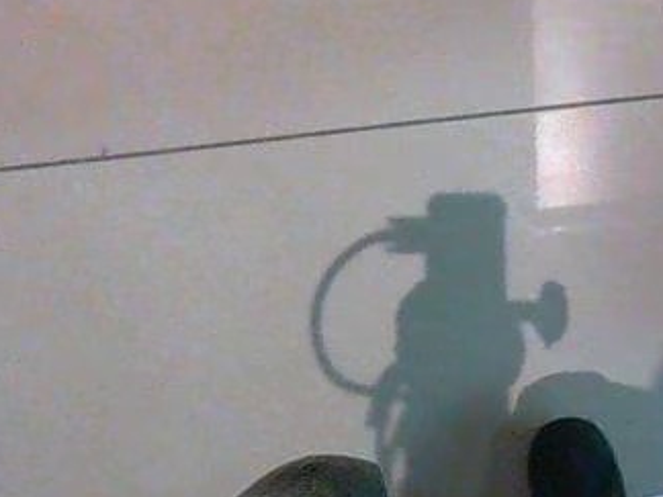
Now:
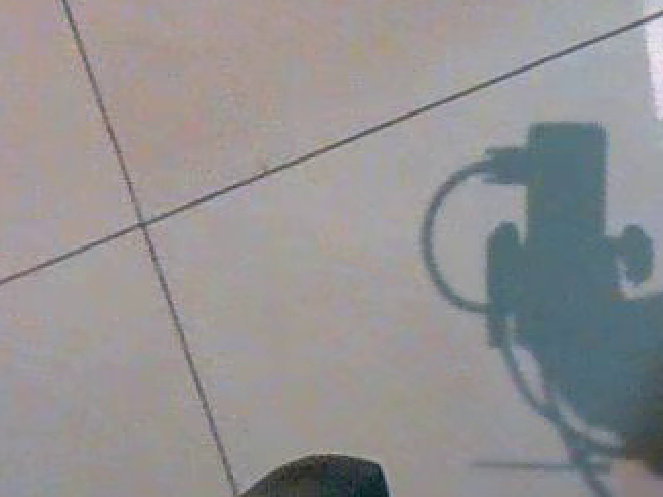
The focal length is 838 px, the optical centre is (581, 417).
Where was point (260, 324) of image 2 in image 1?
[60, 309]
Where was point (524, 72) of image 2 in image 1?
[402, 129]
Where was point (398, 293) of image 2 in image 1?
[221, 311]
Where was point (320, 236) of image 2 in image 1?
[151, 234]
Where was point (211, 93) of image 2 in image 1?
[67, 60]
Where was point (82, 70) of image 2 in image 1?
out of view
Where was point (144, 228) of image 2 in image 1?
out of view
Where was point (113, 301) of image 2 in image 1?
out of view
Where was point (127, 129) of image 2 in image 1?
out of view
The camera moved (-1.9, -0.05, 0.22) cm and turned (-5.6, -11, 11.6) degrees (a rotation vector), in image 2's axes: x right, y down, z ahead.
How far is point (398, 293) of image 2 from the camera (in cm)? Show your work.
Match in image 1: (221, 311)
Lens distortion: small
Corrected for the turn = (221, 311) rotated by (5.6, 11, -11.6) degrees = (374, 292)
Parallax in x = 374 − 398 = -24 px
Pixels from centre = 374 − 581 = -207 px
Depth = (focal length × move right − pixels from centre × move ahead) / parallax = (838 × (-1.9) − (-207) × 0.22) / (-24) = (-1592.2 − (-45.54)) / (-24) = -1546.66 / (-24) = 64.4 cm
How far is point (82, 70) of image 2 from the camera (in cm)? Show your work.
Match in image 1: out of view, so can't triangulate
Estimated depth ≈ 63.9 cm
